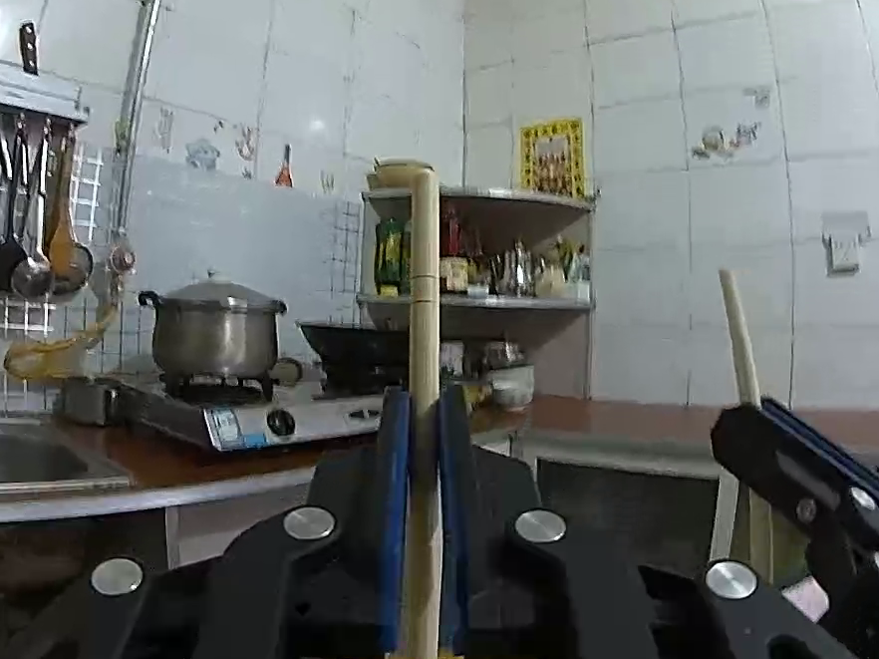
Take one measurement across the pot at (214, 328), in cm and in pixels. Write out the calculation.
Real span ≈ 17.6 cm
Opposite edges: (211, 278), (211, 376)
Apparent span = 376 − 278 = 98 px
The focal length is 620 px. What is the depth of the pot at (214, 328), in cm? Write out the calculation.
Distance from the camera = focal length × real span ÷ apparent span = 620 × 17.6 ÷ 98 = 111.3 cm
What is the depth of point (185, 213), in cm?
140.2
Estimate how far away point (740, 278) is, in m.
1.631
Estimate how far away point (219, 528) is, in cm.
83.0
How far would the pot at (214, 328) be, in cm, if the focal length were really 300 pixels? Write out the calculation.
Distance from the camera = focal length × real span ÷ apparent span = 300 × 17.6 ÷ 98 = 53.9 cm
